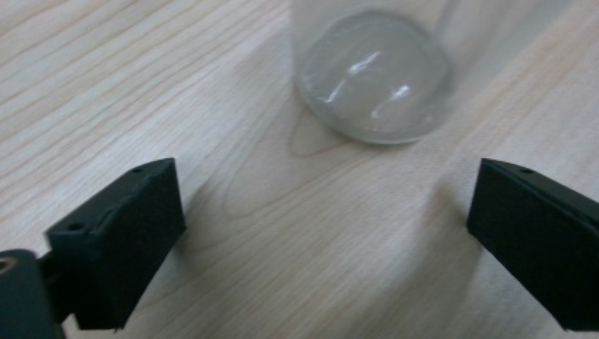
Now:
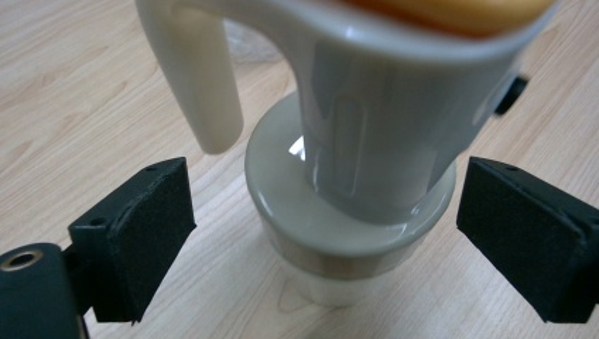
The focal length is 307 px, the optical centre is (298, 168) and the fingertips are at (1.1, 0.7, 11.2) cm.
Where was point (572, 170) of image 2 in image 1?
out of view
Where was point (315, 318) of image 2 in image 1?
[350, 165]
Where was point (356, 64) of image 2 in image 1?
out of view
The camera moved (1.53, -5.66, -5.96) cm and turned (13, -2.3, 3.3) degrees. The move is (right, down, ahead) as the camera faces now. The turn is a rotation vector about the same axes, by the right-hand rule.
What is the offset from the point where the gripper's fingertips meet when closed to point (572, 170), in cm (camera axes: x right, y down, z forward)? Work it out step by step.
Same point in image 1: out of view, so can't triangulate
Estimated depth ≈ 19.5 cm
Right of the camera ≈ 17.7 cm
Down from the camera ≈ 0.1 cm
From the fingertips = (right, down, depth) − fingertips = (17.7, 0.1, 19.5) − (1.1, 0.7, 11.2) = (16.6, -0.6, 8.3) cm
Is that point where the fingertips would close? no
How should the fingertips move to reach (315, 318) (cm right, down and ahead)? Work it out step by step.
Same point in image 1: (350, 165)
Lens distortion: small
Without the rotation = (350, 165) rotated by (-13, 2.3, -3.3) degrees = (366, 232)
Shift in y = 232 − 318 = -86 px
Pixels from centre = 232 − 168 = 64 px
Depth = (focal length × move down − pixels from centre × move ahead) ÷ shift = (307 × (-5.66) − 64 × (-5.96)) ÷ (-86) = (-1737.62 − (-381.44)) ÷ (-86) = -1356.18 ÷ (-86) = 15.8 cm
Right of the camera = (x − centre x) × depth ÷ focal length = (315 − 298) × 15.8 ÷ 307 = 0.9 cm
Down from the camera = (y − centre y) × depth ÷ focal length = (318 − 168) × 15.8 ÷ 307 = 7.7 cm
From the fingertips = (right, down, depth) − fingertips = (0.9, 7.7, 15.8) − (1.1, 0.7, 11.2) = (-0.2, 7.0, 4.6) cm
Is that point where the fingertips would close? no
